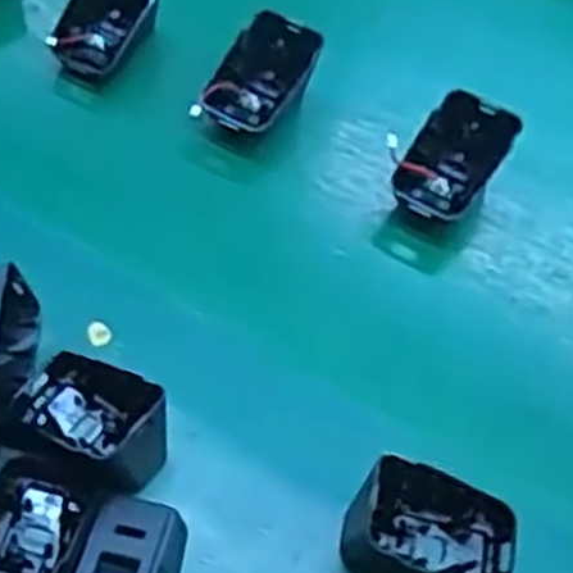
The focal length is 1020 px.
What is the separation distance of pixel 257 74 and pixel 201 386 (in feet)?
0.651

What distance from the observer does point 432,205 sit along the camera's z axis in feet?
1.800

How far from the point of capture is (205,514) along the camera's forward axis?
0.434m

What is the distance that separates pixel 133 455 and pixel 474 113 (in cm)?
25.7

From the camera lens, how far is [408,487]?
1.383 feet

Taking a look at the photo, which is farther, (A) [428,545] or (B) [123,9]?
(B) [123,9]

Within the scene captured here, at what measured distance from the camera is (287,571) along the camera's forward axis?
42.2 centimetres

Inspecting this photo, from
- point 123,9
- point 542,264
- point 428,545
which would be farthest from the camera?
point 123,9

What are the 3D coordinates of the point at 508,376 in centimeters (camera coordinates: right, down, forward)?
(10.8, 4.5, 51.5)

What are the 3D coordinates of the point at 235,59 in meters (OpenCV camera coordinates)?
(-0.030, -0.125, 0.588)

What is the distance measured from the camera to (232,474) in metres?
0.451

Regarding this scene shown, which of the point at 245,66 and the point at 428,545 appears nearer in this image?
the point at 428,545

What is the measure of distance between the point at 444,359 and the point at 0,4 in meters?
0.345

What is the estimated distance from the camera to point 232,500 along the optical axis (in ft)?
1.450

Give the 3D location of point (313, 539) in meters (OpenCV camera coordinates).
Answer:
(0.012, 0.109, 0.435)

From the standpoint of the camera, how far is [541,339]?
0.526m

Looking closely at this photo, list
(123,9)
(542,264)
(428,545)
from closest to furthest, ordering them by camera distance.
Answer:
(428,545)
(542,264)
(123,9)

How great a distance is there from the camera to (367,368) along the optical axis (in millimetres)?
505

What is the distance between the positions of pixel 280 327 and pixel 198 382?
56 mm

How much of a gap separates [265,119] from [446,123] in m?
0.095

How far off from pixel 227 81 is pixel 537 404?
0.233 m

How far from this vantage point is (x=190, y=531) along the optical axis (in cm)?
42.6
